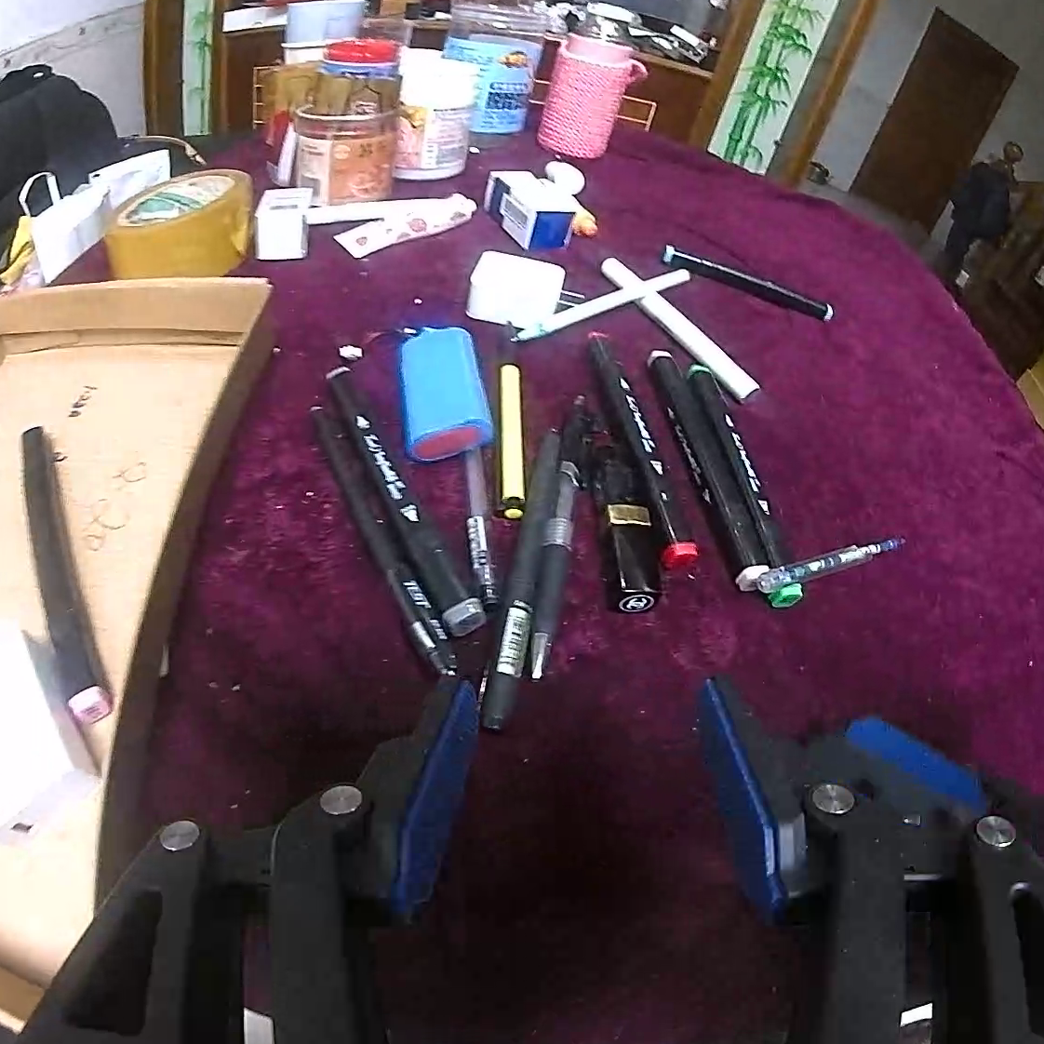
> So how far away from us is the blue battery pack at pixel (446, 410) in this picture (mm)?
224 millimeters
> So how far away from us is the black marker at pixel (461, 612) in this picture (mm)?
179 millimeters
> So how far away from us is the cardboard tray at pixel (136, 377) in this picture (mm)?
209 millimeters
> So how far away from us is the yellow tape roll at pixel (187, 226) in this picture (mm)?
241 millimeters
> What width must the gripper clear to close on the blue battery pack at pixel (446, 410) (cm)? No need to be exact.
3 centimeters
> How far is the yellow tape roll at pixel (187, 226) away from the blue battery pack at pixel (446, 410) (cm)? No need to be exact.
23 centimeters
